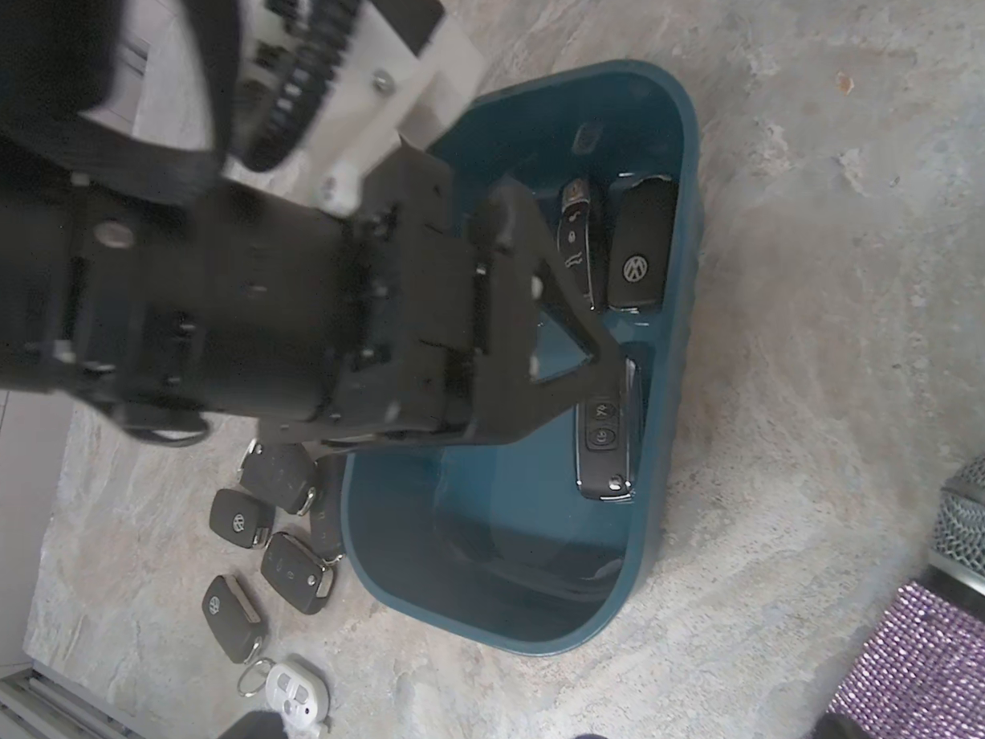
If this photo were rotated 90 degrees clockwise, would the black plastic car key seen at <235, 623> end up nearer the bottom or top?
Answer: top
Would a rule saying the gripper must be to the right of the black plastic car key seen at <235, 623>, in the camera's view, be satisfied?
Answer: yes
